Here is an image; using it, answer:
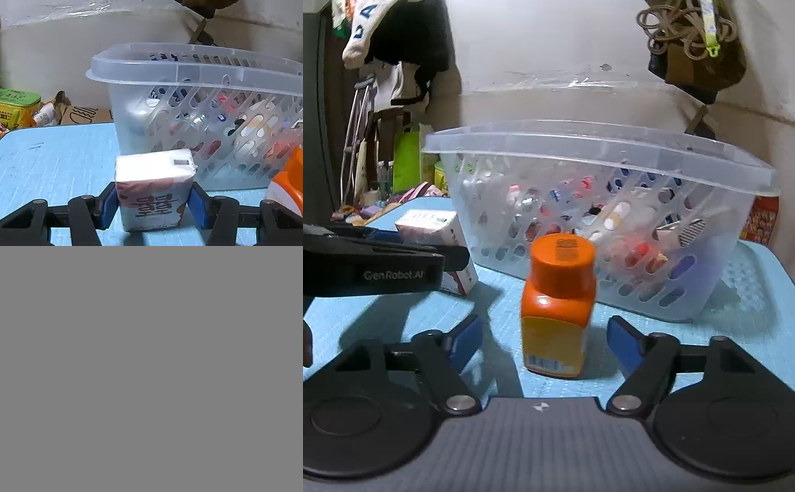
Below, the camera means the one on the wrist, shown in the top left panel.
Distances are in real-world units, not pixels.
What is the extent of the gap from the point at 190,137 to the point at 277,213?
99 millimetres

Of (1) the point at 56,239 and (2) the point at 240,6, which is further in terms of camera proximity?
(2) the point at 240,6

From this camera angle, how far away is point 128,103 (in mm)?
162

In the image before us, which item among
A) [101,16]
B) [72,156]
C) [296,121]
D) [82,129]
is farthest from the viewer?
[101,16]

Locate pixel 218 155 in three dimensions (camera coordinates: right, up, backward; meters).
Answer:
(0.059, -0.029, -0.184)

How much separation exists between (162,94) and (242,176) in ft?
0.399

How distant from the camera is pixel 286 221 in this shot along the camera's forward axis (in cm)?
7.4

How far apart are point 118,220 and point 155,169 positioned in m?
0.081

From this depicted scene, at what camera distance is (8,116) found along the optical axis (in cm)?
79.3

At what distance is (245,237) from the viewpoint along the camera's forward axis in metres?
0.156

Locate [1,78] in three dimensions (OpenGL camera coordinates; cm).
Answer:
(-73.8, 23.5, -87.5)

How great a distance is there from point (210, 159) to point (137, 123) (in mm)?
73

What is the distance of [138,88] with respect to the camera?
0.497ft

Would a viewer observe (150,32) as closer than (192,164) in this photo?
No

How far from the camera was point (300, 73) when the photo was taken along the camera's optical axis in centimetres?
26.1

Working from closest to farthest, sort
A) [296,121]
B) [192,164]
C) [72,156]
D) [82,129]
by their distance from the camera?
1. [192,164]
2. [296,121]
3. [72,156]
4. [82,129]

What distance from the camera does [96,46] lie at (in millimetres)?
887

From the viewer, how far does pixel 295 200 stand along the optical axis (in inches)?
4.64

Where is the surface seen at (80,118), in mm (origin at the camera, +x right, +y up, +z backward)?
(-317, 21, -944)

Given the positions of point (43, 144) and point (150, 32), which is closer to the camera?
point (43, 144)

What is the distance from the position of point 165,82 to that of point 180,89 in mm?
15

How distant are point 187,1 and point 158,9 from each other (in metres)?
0.212

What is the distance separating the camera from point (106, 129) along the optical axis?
331 millimetres
